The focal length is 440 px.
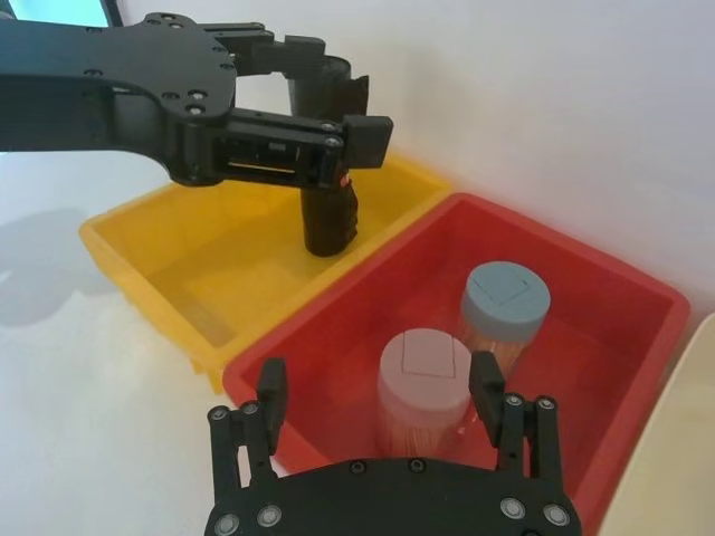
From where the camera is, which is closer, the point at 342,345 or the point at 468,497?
the point at 468,497

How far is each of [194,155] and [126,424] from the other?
0.243m

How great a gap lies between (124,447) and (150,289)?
4.23 inches

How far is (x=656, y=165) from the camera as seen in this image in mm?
286

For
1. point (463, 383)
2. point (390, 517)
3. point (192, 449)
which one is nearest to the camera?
point (390, 517)

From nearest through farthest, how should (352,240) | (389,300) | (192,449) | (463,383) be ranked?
(463,383) → (192,449) → (389,300) → (352,240)

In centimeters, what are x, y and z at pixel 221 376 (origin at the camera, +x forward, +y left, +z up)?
(23.8, 7.5, -5.9)

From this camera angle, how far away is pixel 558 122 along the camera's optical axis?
1.044 feet

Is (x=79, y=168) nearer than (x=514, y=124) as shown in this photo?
No

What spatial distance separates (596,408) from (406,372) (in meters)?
0.166

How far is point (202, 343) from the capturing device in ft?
0.838

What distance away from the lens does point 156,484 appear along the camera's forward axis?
275 millimetres

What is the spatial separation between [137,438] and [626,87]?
0.393 m

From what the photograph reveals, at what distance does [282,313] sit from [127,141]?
146 millimetres

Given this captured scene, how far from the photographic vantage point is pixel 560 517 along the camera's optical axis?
9.6 centimetres

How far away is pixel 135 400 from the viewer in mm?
310

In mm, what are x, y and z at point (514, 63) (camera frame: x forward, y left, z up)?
(319, -113, 150)

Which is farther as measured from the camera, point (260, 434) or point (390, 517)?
point (260, 434)

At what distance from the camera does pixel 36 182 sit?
18.25 inches

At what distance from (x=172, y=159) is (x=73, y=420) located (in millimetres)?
255

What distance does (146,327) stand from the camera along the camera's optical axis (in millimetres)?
347

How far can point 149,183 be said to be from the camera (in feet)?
1.512

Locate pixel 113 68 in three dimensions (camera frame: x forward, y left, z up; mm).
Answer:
(133, 75, 61)
